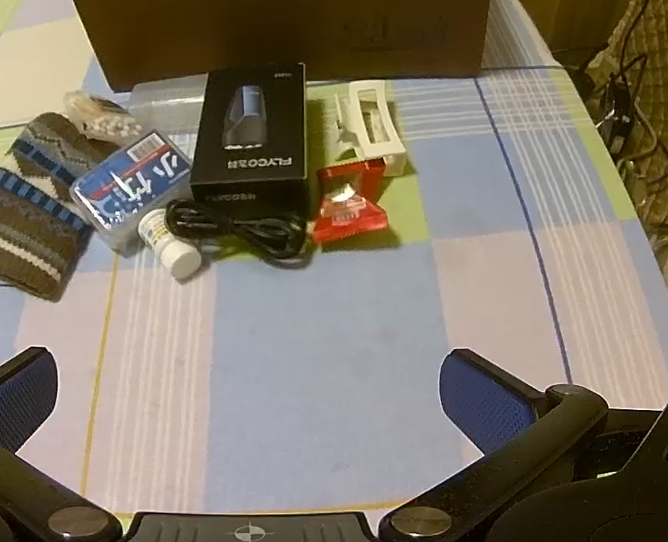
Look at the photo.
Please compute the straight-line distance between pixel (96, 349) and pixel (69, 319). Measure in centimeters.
roughly 3.5 centimeters
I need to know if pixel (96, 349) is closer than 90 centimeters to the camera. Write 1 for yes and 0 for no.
1
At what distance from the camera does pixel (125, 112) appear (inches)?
roughly 17.6 inches
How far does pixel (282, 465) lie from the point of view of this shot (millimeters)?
roughly 324 millimeters
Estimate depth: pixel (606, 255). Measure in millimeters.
roughly 386 millimeters
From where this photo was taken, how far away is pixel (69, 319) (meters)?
roughly 0.378 meters
